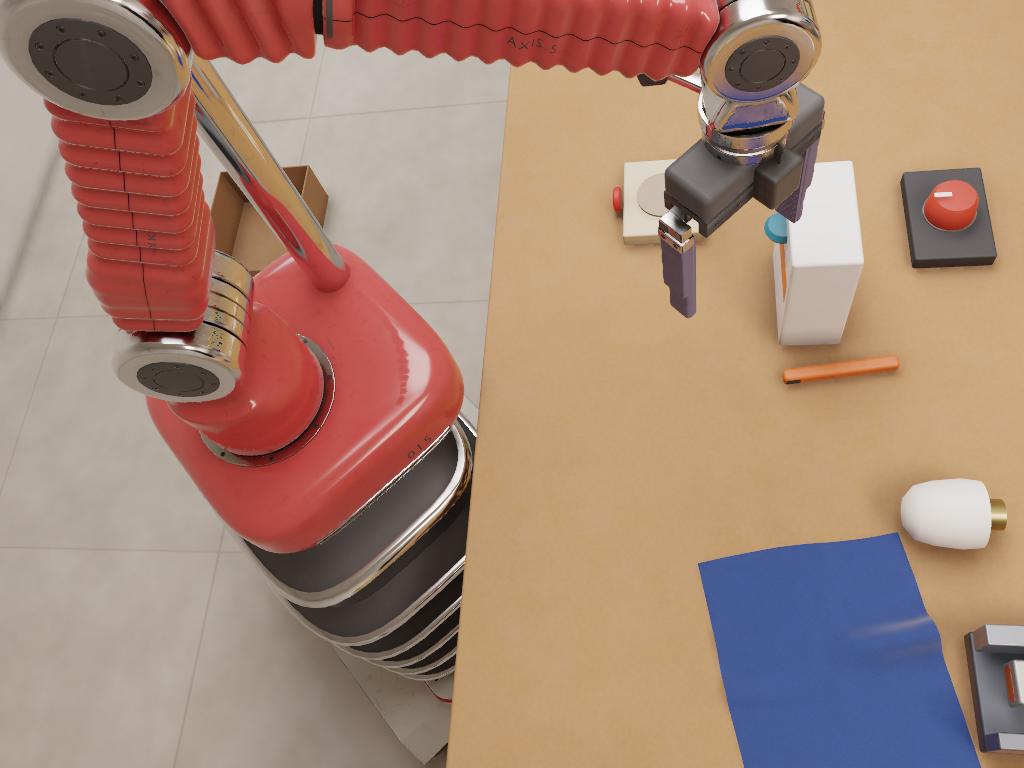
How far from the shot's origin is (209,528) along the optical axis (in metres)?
1.927

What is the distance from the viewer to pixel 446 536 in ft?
3.810

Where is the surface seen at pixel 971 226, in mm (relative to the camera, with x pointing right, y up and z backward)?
(547, 188, -1043)

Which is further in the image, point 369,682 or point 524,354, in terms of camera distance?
point 369,682

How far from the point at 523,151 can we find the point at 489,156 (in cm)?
99.7

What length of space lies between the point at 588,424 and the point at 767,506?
0.226 m

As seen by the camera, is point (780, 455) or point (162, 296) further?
point (780, 455)

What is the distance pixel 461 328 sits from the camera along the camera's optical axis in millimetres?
2018

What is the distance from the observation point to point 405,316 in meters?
1.064

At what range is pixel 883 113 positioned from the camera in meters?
1.160

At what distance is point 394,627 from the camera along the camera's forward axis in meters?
1.158

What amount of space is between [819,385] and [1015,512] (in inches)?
9.39

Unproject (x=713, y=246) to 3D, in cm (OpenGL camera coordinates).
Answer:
(25.9, 17.7, -112.5)

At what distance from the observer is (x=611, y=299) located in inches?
44.16

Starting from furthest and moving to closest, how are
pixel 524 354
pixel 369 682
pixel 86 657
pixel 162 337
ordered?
pixel 86 657
pixel 369 682
pixel 524 354
pixel 162 337

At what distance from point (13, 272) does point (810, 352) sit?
7.130 ft

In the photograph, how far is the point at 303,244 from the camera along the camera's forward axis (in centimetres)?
100.3

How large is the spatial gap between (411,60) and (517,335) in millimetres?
1555

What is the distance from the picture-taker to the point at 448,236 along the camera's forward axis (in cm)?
213.5

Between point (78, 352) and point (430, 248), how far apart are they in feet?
3.058

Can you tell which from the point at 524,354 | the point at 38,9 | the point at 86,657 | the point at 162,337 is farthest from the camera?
the point at 86,657

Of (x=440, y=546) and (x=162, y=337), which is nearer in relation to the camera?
(x=162, y=337)

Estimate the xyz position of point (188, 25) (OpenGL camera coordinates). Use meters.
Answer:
(-0.187, 0.207, -0.506)
